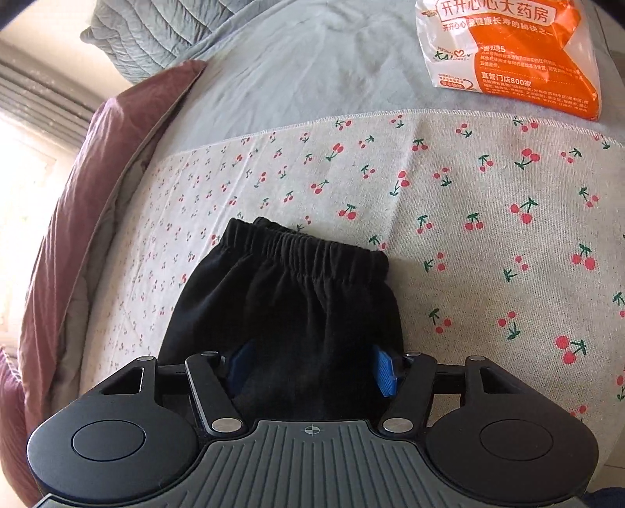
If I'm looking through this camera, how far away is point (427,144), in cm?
around 17.2 cm
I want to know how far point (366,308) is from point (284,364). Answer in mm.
around 52 mm
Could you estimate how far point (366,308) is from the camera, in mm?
around 131 mm
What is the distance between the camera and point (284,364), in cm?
around 14.4 cm
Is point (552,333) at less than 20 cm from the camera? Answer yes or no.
yes
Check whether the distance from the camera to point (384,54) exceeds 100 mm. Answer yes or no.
yes
